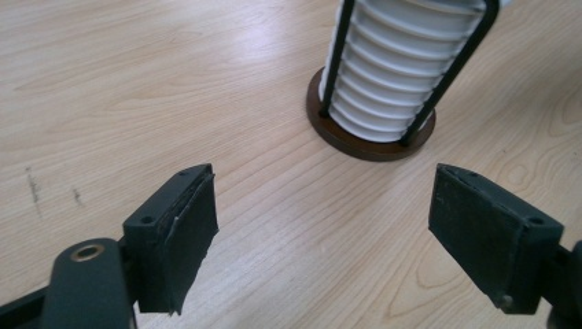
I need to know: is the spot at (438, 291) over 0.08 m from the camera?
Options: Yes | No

Yes

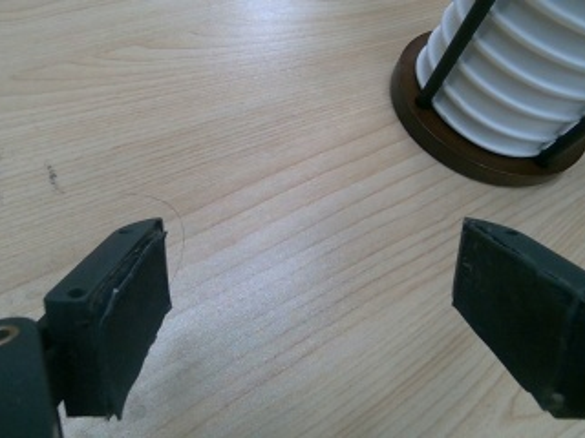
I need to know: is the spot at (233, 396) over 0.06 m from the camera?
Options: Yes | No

Yes

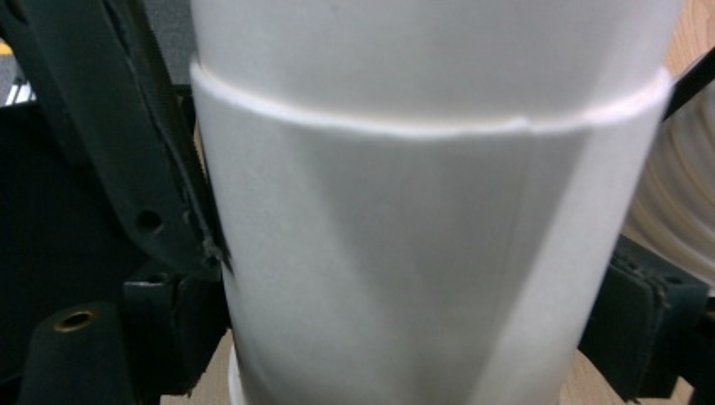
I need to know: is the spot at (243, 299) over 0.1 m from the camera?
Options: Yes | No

No

